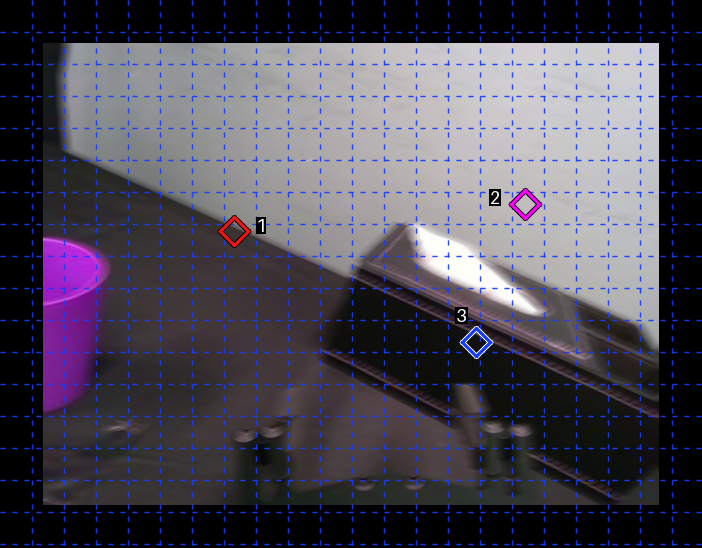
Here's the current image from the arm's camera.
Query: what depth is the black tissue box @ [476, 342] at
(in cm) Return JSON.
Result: {"value_cm": 26.2}
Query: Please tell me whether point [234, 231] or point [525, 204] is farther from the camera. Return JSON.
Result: {"value": "point [525, 204]"}
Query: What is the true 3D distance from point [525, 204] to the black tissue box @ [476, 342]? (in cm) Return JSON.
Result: {"value_cm": 41.5}
